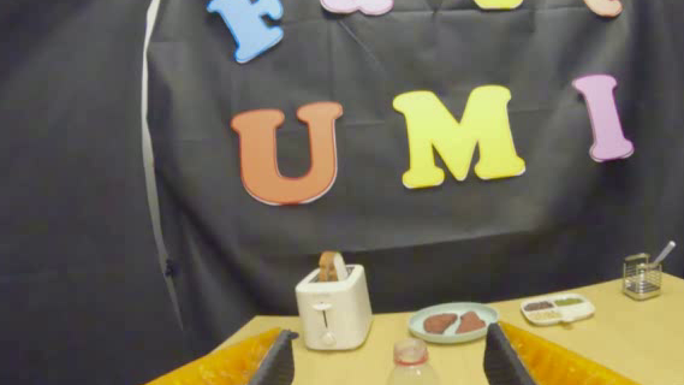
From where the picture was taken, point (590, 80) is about 1.008 meters away.
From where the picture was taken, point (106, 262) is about 0.912 meters away.
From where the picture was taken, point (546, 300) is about 0.825 meters away.
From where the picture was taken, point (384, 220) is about 1.058 meters away.
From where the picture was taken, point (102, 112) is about 0.963 meters away.
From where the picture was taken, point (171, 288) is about 1.132 meters away.
